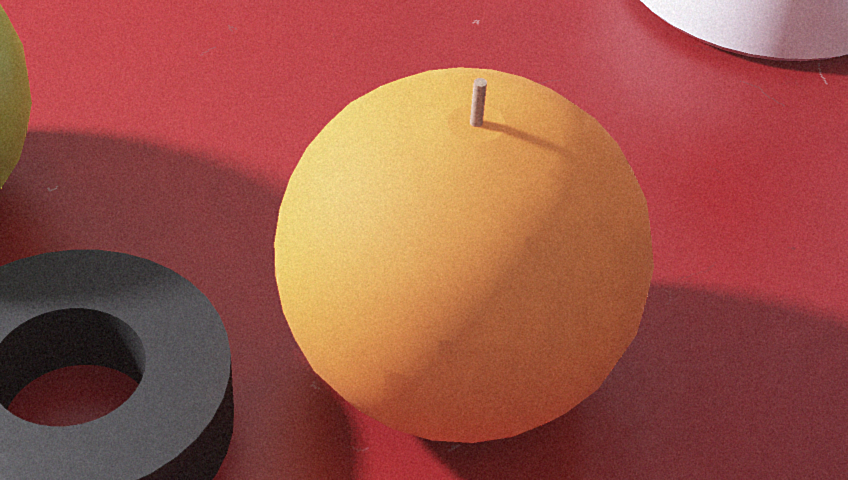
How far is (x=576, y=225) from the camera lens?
290mm

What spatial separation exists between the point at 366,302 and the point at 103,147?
131 mm

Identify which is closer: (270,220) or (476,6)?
(270,220)

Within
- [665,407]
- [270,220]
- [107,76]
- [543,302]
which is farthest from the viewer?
[107,76]

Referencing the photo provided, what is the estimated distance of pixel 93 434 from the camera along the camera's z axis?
30.6 centimetres

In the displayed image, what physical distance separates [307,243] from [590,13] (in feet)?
0.575

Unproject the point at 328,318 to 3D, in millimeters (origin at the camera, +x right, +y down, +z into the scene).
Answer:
(-19, 15, 297)

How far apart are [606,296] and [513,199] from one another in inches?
1.07

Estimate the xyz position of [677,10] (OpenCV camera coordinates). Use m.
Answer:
(0.072, -0.065, 0.432)

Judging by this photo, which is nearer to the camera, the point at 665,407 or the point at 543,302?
the point at 543,302

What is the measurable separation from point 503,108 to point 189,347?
0.277ft

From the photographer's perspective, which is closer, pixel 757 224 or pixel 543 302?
pixel 543 302

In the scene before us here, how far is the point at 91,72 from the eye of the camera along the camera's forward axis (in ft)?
1.359

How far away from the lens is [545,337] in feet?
0.949

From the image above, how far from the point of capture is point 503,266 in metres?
0.284

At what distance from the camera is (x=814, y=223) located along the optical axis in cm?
38.7

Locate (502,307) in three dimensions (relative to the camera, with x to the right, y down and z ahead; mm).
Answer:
(15, 13, 285)

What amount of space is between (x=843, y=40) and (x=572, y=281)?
0.175m

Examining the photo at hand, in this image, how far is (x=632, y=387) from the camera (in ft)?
1.137

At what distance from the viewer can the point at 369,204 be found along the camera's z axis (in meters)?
0.290

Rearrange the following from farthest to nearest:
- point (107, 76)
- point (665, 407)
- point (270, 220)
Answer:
1. point (107, 76)
2. point (270, 220)
3. point (665, 407)

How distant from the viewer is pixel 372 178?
29.2 centimetres

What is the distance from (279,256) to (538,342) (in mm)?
58
